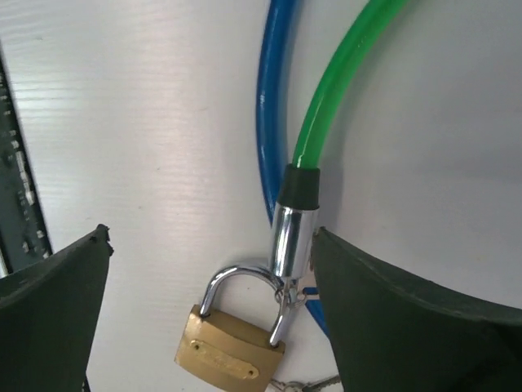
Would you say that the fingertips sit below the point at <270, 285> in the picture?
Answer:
No
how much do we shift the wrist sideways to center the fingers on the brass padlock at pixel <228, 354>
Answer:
Right by 10 mm
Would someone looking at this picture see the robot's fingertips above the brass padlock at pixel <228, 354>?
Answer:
Yes
